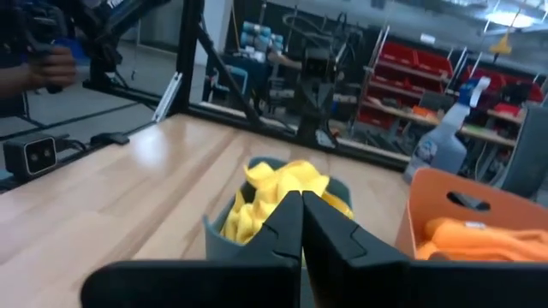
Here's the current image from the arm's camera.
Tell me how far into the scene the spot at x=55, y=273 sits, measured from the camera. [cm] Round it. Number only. 25
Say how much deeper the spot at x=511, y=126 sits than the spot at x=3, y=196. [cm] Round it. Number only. 298
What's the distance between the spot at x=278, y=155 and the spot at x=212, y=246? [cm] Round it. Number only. 42
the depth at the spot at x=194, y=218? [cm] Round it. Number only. 37
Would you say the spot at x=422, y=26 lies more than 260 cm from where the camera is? Yes
